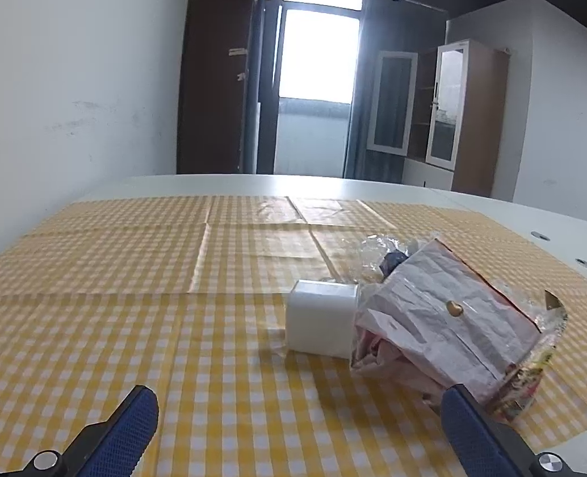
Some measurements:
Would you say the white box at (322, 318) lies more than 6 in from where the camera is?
yep
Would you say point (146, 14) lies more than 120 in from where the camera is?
nope
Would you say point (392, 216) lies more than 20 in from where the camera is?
yep
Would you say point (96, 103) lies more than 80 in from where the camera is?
nope
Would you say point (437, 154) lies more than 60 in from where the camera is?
yep
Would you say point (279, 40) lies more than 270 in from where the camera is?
nope
